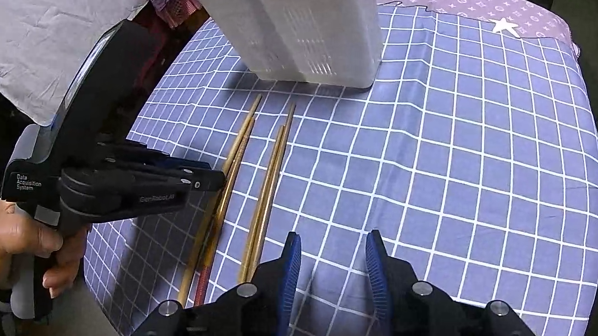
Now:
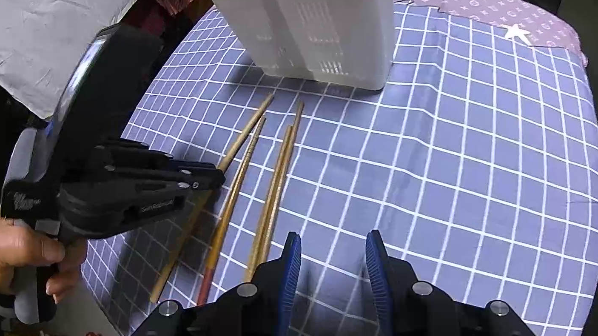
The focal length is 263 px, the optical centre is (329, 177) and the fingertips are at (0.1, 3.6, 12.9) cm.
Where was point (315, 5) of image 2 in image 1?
[300, 9]
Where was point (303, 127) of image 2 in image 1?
[295, 127]
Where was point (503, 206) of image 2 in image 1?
[495, 194]
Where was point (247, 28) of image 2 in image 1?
[239, 35]
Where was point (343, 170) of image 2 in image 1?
[334, 165]
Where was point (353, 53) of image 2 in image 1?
[339, 53]
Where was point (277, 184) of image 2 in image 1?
[270, 182]
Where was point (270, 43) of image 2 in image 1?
[261, 48]
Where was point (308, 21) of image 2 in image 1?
[295, 25]
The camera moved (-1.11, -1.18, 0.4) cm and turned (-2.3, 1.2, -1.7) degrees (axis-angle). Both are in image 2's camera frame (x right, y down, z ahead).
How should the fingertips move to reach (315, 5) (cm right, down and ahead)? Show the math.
Same point in image 1: (300, 9)
Lens distortion: too large to triangulate
Depth by eye: about 14.6 cm
Right of the camera: about -0.9 cm
Down from the camera: about -11.4 cm
From the fingertips = (right, down, depth) - fingertips = (-0.9, -11.4, 14.6) - (0.1, 3.6, 12.9) = (-1.0, -15.0, 1.7) cm
Would the fingertips close on that exact spot? no
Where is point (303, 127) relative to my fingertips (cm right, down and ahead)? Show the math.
Same point in image 1: (295, 127)
Lens distortion: small
With the camera's turn undone = (295, 127) rotated by (2.3, -1.2, 1.7) degrees = (291, 115)
Disparity in x = 291 - 303 = -12 px
Pixels from centre = 291 - 329 = -38 px
Depth = (focal length * move right - pixels from centre * move ahead) / disparity = (263 * (-1.11) - (-38) * 0.4) / (-12) = (-291.93 - (-15.2)) / (-12) = -276.73 / (-12) = 23.1 cm
Right of the camera = (x - centre x) * depth / focal length = (303 - 329) * 23.1 / 263 = -2.3 cm
Down from the camera = (y - centre y) * depth / focal length = (127 - 177) * 23.1 / 263 = -4.4 cm
From the fingertips = (right, down, depth) - fingertips = (-2.3, -4.4, 23.1) - (0.1, 3.6, 12.9) = (-2.4, -8.0, 10.2) cm
Would the fingertips close on that exact spot? no
